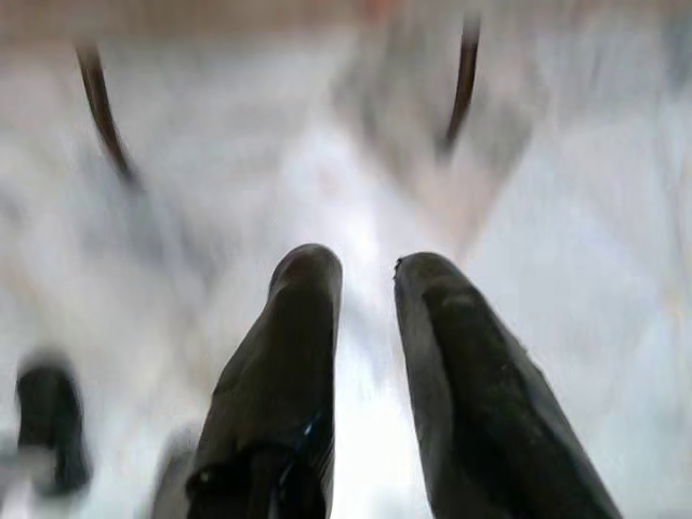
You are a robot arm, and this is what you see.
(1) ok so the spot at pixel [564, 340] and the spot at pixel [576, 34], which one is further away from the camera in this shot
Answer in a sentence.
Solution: That would be the spot at pixel [576, 34].
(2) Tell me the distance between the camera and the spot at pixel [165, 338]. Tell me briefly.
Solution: Maybe 24.0 inches.
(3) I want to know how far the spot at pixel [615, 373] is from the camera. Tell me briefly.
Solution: Somewhere near 26.7 inches.
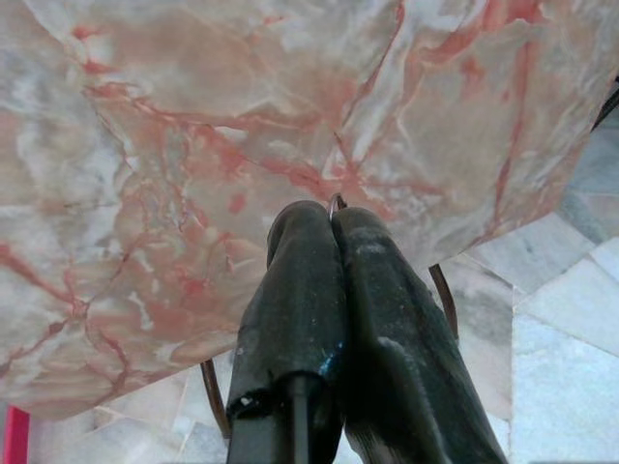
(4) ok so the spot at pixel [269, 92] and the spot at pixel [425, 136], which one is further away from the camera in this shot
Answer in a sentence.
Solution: That would be the spot at pixel [425, 136].
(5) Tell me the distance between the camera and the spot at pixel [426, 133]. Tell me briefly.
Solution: Maybe 17.0 inches.
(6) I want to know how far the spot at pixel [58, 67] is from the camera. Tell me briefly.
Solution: Somewhere near 10.5 inches.
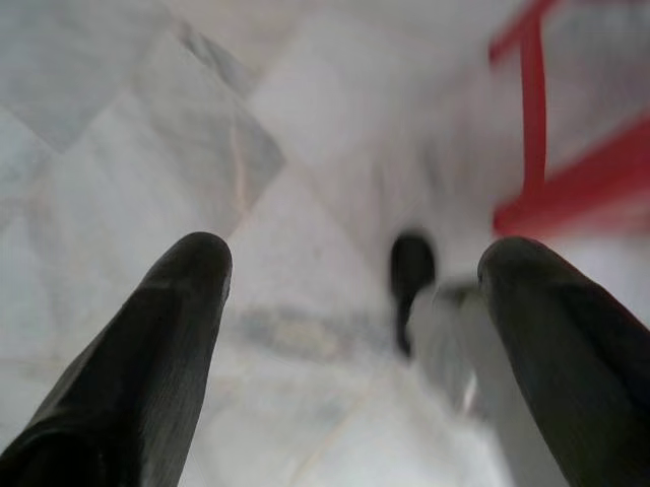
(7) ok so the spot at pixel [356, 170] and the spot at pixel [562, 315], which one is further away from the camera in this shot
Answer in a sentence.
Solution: That would be the spot at pixel [356, 170].
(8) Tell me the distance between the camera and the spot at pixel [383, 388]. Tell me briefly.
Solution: Maybe 24.2 inches.
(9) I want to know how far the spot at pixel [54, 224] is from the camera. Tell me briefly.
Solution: Somewhere near 27.2 inches.
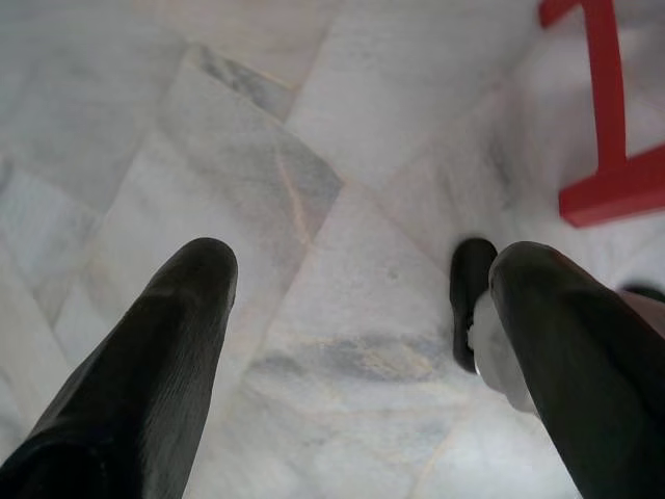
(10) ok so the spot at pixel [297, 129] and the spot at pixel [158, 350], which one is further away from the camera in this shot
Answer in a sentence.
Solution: That would be the spot at pixel [297, 129].
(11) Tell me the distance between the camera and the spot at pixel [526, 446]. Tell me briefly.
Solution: Maybe 24.3 inches.
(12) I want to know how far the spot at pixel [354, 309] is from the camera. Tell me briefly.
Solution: Somewhere near 25.2 inches.
